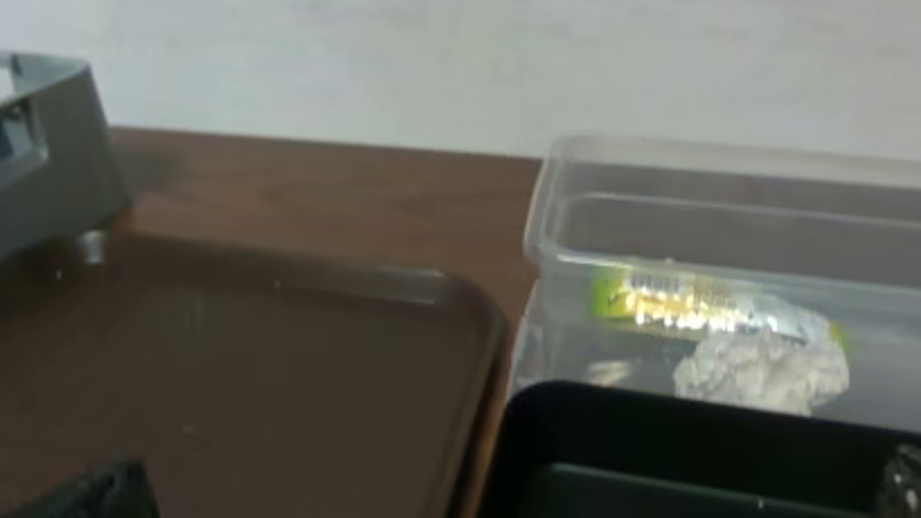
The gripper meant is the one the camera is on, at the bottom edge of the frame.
**Question:** How far forward must the end effector still travel before its fingertips draw level with the black tray at <690, 444>?
[a] 30.5 centimeters
[b] 17.6 centimeters
[c] 10.1 centimeters
**Answer:** b

**Question:** How far to the side of the end effector does the black tray at <690, 444> lie?
[a] 8.0 centimeters to the left
[b] 8.0 centimeters to the right
**Answer:** b

